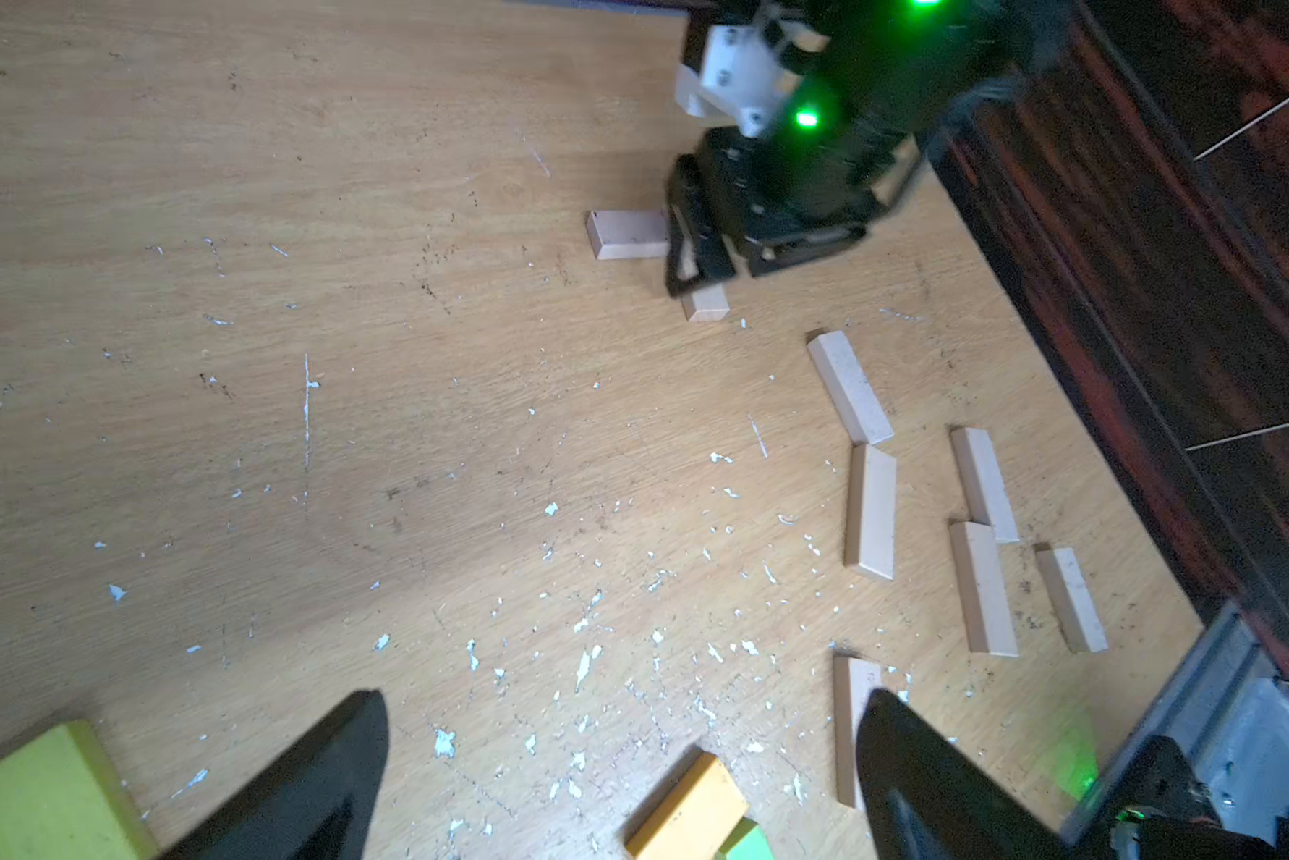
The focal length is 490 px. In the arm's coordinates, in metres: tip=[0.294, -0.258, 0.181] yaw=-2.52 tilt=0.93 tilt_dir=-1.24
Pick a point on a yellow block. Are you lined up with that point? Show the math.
Yellow block: at (52, 809)
Where the gripper would land if lowered vertically: (489, 685)
Offset right in the image ≈ -0.150 m
Offset up in the image ≈ -0.035 m
Image right, in the arm's axes = (cos(yaw), sin(yaw)) = (cos(-2.52), sin(-2.52)) = (-0.813, -0.582)
Image up, in the arm's axes = (-sin(yaw), cos(yaw)) = (0.582, -0.813)
Move = offset right * image right + offset up * image up = -0.150 * (-0.813, -0.582) + (-0.035) * (0.582, -0.813) = (0.102, 0.116) m
Target = tip + move = (0.294, -0.258) + (0.102, 0.116) = (0.396, -0.142) m
Distance to move = sqrt(0.102^2 + 0.116^2) = 0.154 m
Lined up (within 0.02 m)? 0.154 >= 0.02, so no
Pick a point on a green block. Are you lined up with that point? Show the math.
Green block: at (746, 840)
Where the gripper would land if lowered vertically: (489, 685)
Offset right in the image ≈ 0.134 m
Offset up in the image ≈ -0.069 m
Image right, in the arm's axes = (cos(yaw), sin(yaw)) = (cos(-2.52), sin(-2.52)) = (-0.813, -0.582)
Image up, in the arm's axes = (-sin(yaw), cos(yaw)) = (0.582, -0.813)
Move = offset right * image right + offset up * image up = 0.134 * (-0.813, -0.582) + (-0.069) * (0.582, -0.813) = (-0.149, -0.022) m
Target = tip + move = (0.294, -0.258) + (-0.149, -0.022) = (0.145, -0.280) m
Distance to move = sqrt((-0.149)^2 + (-0.022)^2) = 0.151 m
Lined up (within 0.02 m)? 0.151 >= 0.02, so no
